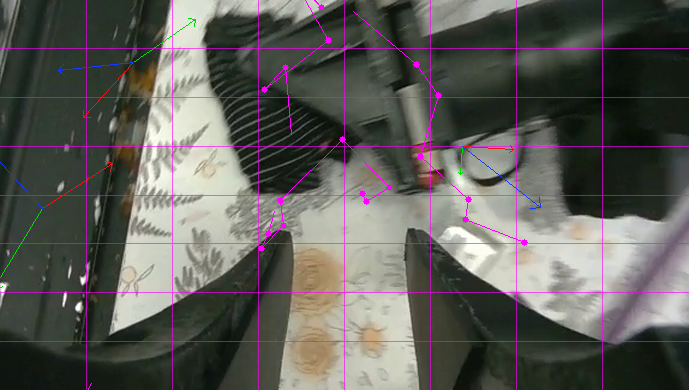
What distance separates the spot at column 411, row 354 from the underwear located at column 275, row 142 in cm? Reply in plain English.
About 16.3 cm.
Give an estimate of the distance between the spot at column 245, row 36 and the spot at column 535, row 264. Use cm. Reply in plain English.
Roughly 26.0 cm.
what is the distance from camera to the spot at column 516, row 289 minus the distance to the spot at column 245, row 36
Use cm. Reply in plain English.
8.7 cm behind.
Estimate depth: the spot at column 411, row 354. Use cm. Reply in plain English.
33.8 cm, roughly.
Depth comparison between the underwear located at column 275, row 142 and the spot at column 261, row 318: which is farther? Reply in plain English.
The underwear located at column 275, row 142 sits farther back.
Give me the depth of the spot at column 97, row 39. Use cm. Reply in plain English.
29.7 cm from the camera.
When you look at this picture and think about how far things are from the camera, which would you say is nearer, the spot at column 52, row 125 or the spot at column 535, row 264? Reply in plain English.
That would be the spot at column 52, row 125.
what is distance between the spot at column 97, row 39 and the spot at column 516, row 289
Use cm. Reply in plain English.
32.0 cm
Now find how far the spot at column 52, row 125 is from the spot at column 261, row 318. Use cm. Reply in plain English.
About 24.0 cm, straight-line.
